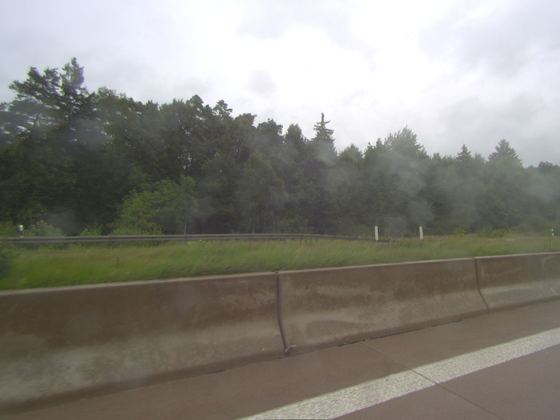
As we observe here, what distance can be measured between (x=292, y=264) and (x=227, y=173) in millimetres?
48198

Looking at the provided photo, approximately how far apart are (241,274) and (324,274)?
3.30ft

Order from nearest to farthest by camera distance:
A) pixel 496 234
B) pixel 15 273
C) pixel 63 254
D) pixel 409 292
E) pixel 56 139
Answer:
pixel 15 273, pixel 63 254, pixel 409 292, pixel 496 234, pixel 56 139

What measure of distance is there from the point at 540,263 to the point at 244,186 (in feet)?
145

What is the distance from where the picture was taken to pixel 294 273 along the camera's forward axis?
3.93 meters

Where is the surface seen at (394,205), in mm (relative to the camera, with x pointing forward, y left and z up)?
(57562, -19560, 729)

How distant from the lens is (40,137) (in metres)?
43.7

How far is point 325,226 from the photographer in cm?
5326

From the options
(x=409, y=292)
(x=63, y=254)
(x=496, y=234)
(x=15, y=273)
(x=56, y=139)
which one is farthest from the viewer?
(x=56, y=139)

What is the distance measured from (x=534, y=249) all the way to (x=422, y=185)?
2370 inches

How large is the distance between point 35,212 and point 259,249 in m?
44.8

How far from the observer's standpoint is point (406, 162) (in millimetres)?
59724

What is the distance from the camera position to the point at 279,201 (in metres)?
50.1

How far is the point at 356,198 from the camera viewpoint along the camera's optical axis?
56134 mm

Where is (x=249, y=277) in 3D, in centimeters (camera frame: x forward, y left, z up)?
(371, 32, -70)

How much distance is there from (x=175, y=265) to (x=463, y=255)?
14.5 feet

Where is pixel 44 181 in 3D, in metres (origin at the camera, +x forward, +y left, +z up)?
(41.75, 27.15, 3.18)

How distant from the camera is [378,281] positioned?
4.41 metres

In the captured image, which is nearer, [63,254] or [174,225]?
[63,254]

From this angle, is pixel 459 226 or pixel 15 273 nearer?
pixel 15 273

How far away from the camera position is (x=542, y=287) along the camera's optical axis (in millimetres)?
5954

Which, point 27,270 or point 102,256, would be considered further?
point 102,256

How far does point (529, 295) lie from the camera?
5.67 meters
